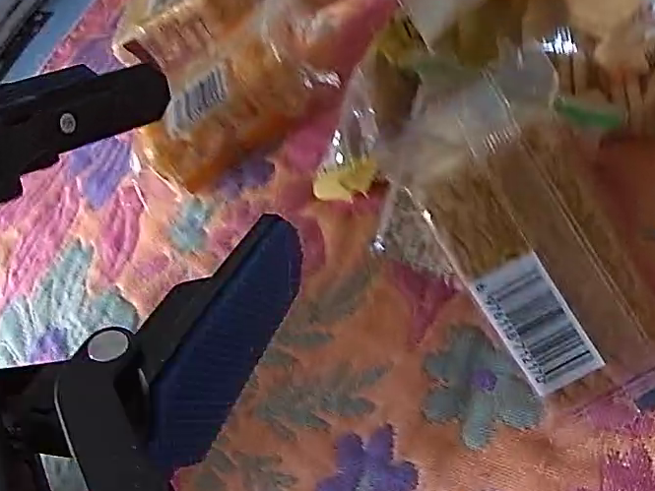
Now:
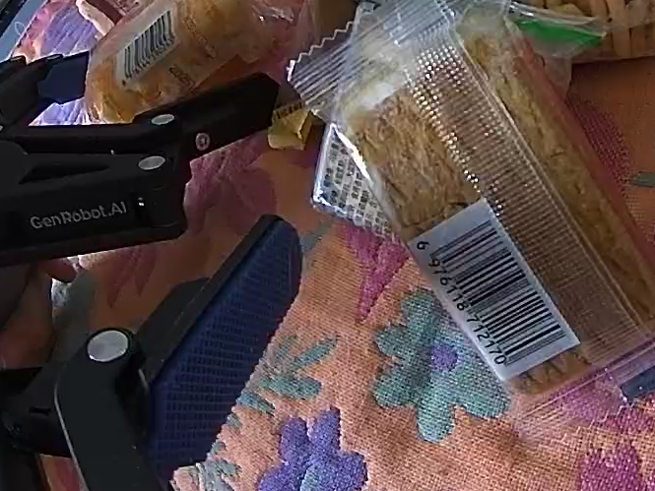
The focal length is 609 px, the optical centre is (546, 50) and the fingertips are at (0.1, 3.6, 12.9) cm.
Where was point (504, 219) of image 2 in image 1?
[548, 267]
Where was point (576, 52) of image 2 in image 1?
[603, 132]
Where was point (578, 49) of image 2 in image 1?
[604, 130]
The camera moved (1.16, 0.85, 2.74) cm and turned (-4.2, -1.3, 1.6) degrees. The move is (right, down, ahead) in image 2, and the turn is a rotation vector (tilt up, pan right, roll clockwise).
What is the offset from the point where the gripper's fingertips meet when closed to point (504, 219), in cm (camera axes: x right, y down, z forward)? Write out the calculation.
In image 1: (548, 267)
Lens distortion: small
Corrected for the turn = (548, 267) rotated by (4.2, 1.3, -1.6) degrees = (567, 218)
Disparity in x = 567 - 504 = 63 px
Pixels from centre = 567 - 546 = 21 px
Depth = (focal length * move right - pixels from centre * move ahead) / disparity = (609 * 1.16 - 21 * 2.74) / 63 = (706.44 - 57.54) / 63 = 648.9 / 63 = 10.3 cm
Right of the camera = (x - centre x) * depth / focal length = (504 - 546) * 10.3 / 609 = -0.7 cm
Down from the camera = (y - centre y) * depth / focal length = (219 - 50) * 10.3 / 609 = 2.9 cm
From the fingertips = (right, down, depth) - fingertips = (-0.7, 2.9, 10.3) - (0.1, 3.6, 12.9) = (-0.8, -0.7, -2.6) cm
Between the fingers? maybe
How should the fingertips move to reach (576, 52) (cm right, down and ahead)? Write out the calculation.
In image 1: (603, 132)
Lens distortion: small
Corrected for the turn = (603, 132) rotated by (4.2, 1.3, -1.6) degrees = (618, 85)
Disparity in x = 618 - 576 = 42 px
Pixels from centre = 618 - 546 = 72 px
Depth = (focal length * move right - pixels from centre * move ahead) / disparity = (609 * 1.16 - 72 * 2.74) / 42 = (706.44 - 197.28) / 42 = 509.16 / 42 = 12.1 cm
Right of the camera = (x - centre x) * depth / focal length = (576 - 546) * 12.1 / 609 = 0.6 cm
Down from the camera = (y - centre y) * depth / focal length = (52 - 50) * 12.1 / 609 = 0.0 cm
From the fingertips = (right, down, depth) - fingertips = (0.6, 0.0, 12.1) - (0.1, 3.6, 12.9) = (0.5, -3.6, -0.8) cm
Between the fingers? no
